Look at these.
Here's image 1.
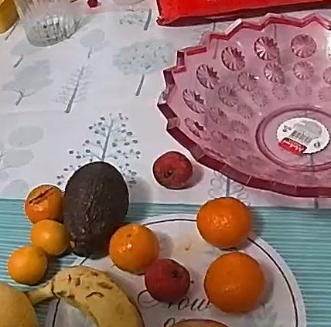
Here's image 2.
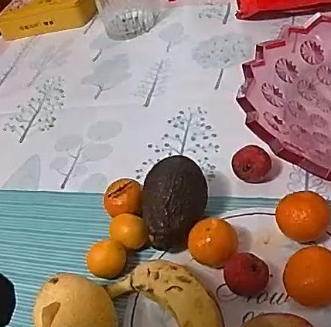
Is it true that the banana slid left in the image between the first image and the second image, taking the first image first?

no

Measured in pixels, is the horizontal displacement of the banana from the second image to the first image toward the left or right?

left

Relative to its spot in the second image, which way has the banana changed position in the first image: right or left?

left

